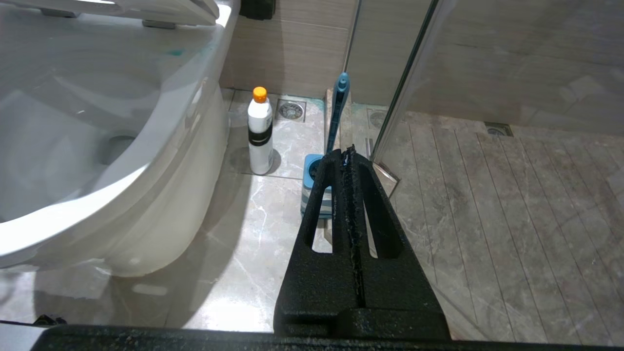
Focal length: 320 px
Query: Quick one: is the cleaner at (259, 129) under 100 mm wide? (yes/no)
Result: Yes.
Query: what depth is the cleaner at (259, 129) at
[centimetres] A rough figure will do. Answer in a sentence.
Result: The depth of the cleaner at (259, 129) is 77 cm.
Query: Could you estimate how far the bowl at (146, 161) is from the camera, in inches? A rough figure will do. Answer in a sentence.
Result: The bowl at (146, 161) has a depth from the camera of 17 in.
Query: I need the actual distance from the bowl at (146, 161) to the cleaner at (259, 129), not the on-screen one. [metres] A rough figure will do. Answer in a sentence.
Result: The cleaner at (259, 129) lies at a distance from the bowl at (146, 161) of about 0.37 m.
